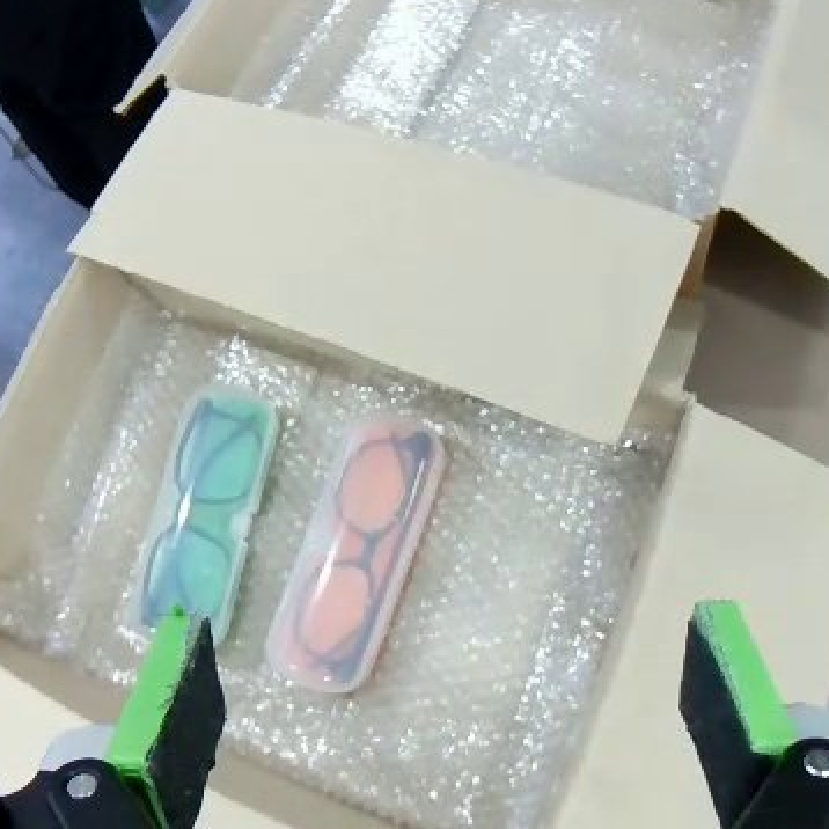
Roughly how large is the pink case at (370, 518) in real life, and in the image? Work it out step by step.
True size: about 17.0 cm
Edge pixels: (307, 687), (407, 420)
Size in the image = sqrt((407 - 307)^2 + (687 - 420)^2) = 285 px
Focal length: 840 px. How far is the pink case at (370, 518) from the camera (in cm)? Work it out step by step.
Depth = focal length * true size / size in the image = 840 * 17.0 / 285 = 50.1 cm
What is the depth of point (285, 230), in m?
0.48
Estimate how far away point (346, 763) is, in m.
0.45
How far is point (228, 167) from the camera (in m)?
0.50
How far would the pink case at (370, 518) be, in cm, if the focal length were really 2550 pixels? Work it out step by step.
Depth = focal length * true size / size in the image = 2550 * 17.0 / 285 = 152.1 cm
